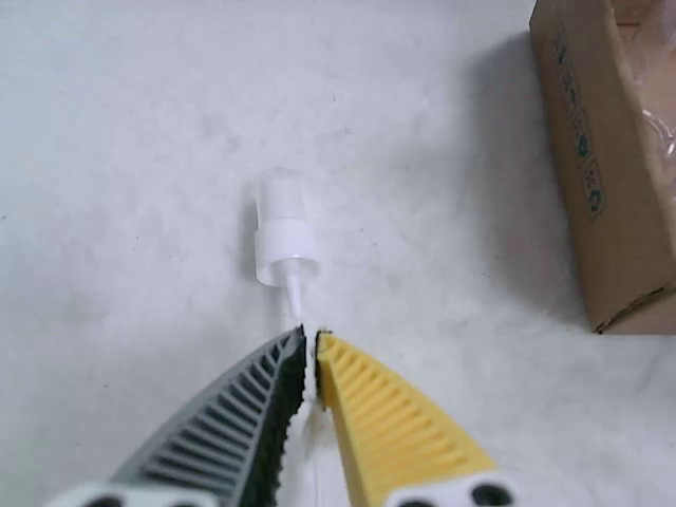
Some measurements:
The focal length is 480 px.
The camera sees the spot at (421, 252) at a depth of 7.1 inches.
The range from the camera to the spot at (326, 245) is 7.2 inches.
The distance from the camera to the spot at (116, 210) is 7.5 inches.
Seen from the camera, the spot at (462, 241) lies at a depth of 7.2 inches.
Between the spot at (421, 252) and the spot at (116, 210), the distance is 4.8 inches.
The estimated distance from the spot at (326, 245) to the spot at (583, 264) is 3.7 inches.
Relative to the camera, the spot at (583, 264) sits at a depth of 6.7 inches.
